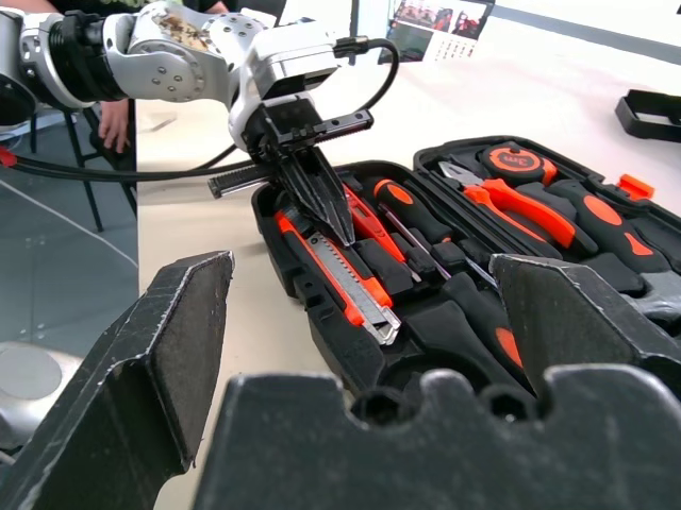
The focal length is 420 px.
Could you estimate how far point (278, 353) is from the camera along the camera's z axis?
241 mm

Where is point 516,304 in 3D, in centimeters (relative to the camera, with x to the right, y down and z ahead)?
(3.9, 1.2, 9.2)

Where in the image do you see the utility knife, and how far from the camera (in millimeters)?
(350, 284), 254 millimeters

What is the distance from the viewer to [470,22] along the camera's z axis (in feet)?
3.04

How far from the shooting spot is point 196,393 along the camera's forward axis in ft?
0.24

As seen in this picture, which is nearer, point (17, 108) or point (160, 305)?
point (160, 305)

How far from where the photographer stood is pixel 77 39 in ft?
0.93

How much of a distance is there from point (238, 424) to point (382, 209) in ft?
0.95

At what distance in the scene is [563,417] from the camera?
45mm

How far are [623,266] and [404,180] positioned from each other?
0.17 metres

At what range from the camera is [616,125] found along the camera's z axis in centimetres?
54.5

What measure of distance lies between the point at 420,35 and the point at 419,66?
38.6 centimetres

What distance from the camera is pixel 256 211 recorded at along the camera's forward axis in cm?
30.2

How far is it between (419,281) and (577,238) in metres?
0.12

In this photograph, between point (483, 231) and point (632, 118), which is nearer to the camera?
point (483, 231)

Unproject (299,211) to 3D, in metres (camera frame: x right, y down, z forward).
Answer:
(-0.027, -0.027, 0.294)

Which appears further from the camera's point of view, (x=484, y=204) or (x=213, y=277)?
(x=484, y=204)

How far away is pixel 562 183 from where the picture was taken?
35.3 centimetres
